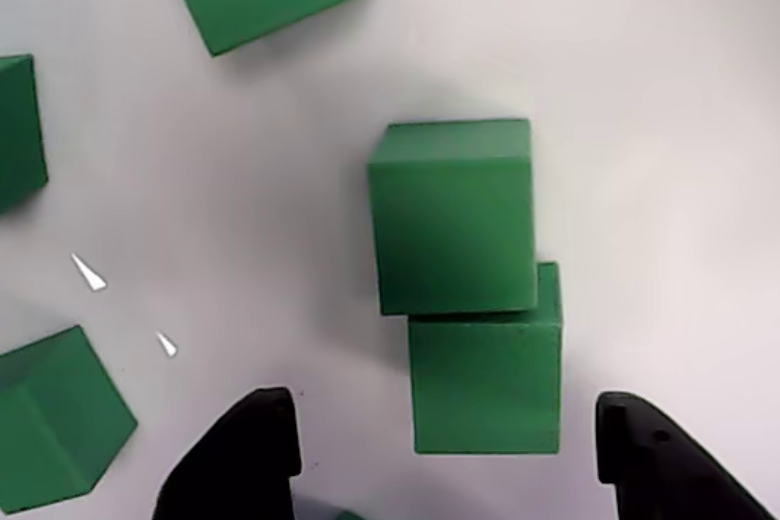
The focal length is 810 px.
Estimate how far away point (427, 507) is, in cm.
13.8
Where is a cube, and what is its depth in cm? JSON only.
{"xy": [488, 374], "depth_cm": 10.8}
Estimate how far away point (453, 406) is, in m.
0.110
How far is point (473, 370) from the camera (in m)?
0.108
